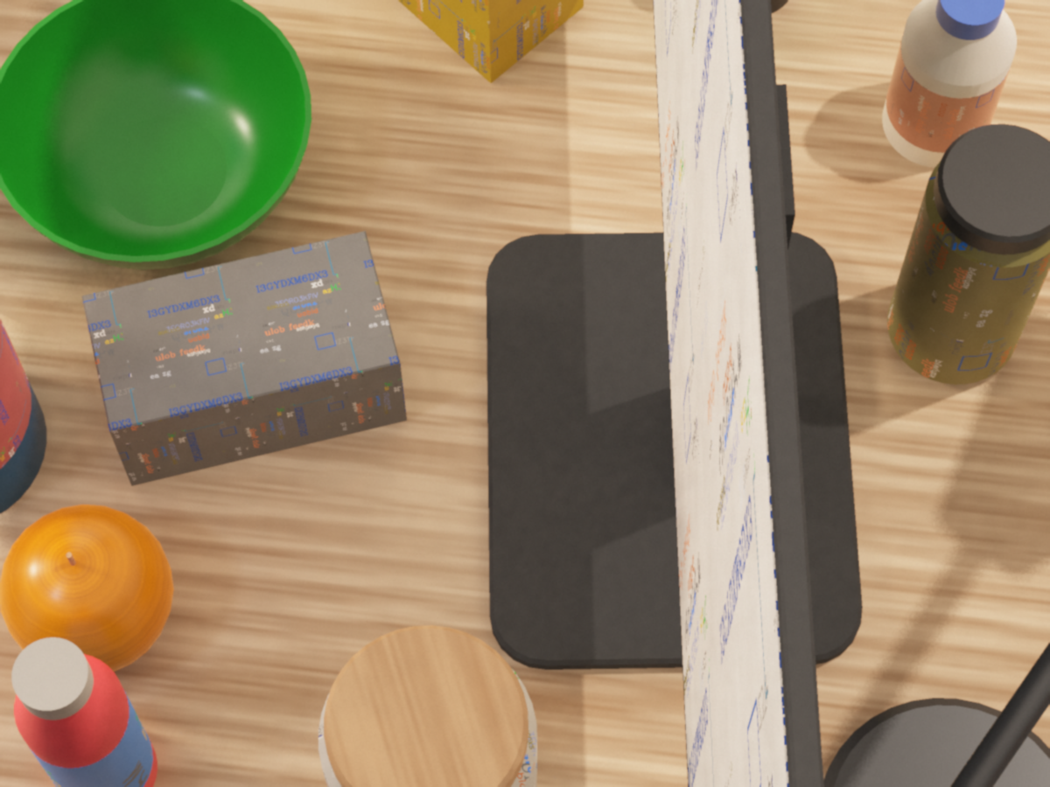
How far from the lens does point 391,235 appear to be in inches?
46.70

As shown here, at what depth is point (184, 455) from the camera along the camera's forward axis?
43.90 inches

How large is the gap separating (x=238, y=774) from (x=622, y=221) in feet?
1.082

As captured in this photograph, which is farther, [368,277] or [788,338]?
[368,277]

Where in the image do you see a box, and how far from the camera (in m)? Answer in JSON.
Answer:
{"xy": [245, 358], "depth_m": 1.086}

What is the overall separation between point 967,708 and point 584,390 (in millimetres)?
231

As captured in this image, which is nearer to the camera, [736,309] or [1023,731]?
[736,309]

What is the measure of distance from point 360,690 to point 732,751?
215 millimetres

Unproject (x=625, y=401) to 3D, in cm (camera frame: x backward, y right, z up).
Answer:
(-113.9, 4.7, -0.4)

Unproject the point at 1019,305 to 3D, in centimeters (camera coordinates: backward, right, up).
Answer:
(-107.8, 22.1, 3.9)

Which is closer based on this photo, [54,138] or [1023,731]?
[1023,731]

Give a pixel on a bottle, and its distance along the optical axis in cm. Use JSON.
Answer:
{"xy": [947, 75], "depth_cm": 112.9}

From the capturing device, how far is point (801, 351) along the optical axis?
1.149 metres

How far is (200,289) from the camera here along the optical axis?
110.0cm

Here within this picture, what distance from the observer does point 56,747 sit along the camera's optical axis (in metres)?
0.972

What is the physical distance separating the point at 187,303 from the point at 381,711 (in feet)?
0.820

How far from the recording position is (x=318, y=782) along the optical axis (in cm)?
107.4

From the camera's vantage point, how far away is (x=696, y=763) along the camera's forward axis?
0.924m

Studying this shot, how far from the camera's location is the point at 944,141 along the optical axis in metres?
1.177
